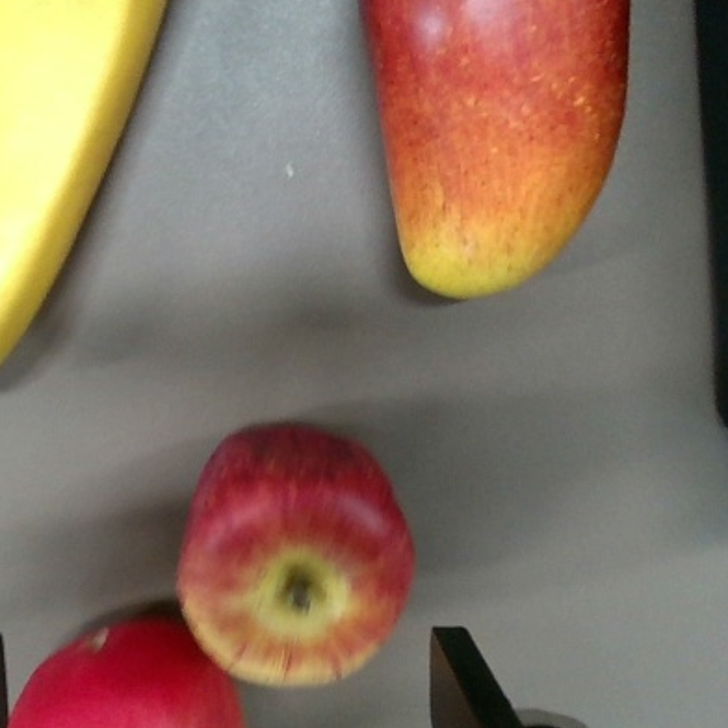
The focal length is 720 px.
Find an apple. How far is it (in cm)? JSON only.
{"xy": [294, 554], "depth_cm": 18.7}
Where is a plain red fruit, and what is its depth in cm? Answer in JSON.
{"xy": [123, 723], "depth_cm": 20.8}
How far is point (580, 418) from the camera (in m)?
0.243
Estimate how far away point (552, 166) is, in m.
0.169
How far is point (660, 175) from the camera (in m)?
0.222
